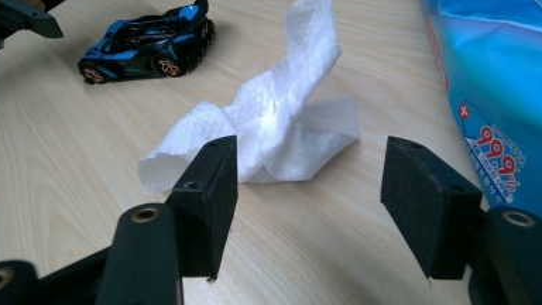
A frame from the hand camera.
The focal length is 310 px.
What would the car measure tip to tip? I need it in centimeters.
Answer: 13.1 cm
Of the car and the wipe, which has the smaller depth?
Answer: The wipe
